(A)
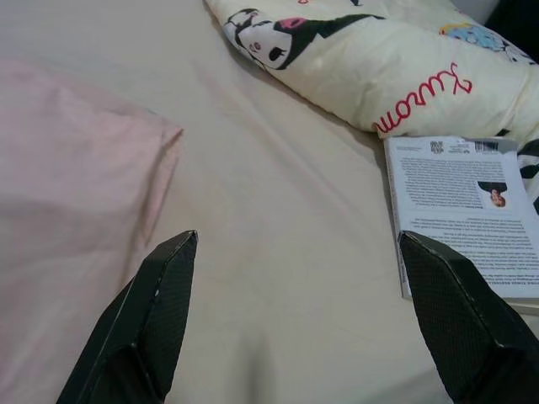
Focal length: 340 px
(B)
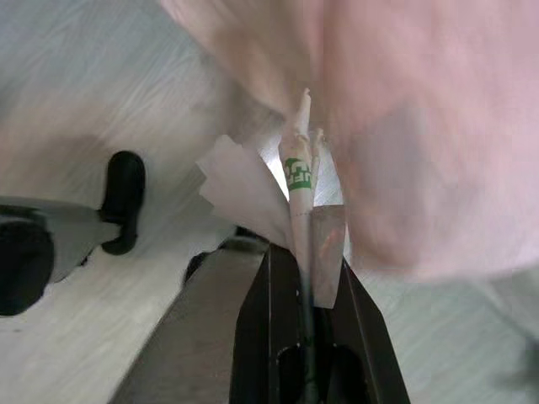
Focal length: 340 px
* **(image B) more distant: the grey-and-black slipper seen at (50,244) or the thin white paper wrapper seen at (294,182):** the grey-and-black slipper
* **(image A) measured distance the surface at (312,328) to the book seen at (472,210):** 0.230 metres
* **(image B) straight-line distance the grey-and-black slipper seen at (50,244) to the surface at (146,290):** 0.335 metres
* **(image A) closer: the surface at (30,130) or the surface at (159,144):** the surface at (30,130)
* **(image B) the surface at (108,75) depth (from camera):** 0.609 metres
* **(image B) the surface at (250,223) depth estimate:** 0.106 metres
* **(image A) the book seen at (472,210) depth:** 0.385 metres
